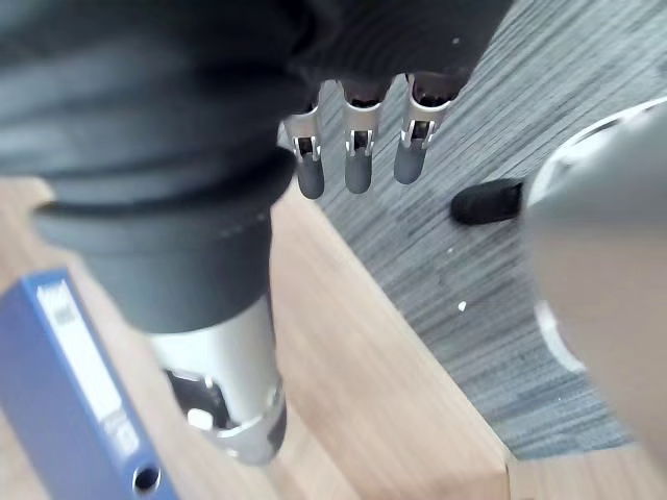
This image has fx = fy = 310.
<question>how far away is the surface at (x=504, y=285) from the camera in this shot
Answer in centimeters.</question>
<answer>56.7 cm.</answer>
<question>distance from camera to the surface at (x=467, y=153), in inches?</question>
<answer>21.5 in.</answer>
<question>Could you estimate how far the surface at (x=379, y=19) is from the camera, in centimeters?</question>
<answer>6.5 cm.</answer>
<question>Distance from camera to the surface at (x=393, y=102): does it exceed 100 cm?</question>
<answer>Nope.</answer>
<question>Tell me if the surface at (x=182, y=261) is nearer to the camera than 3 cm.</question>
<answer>Nope.</answer>
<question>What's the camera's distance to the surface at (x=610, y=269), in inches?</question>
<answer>5.2 in.</answer>
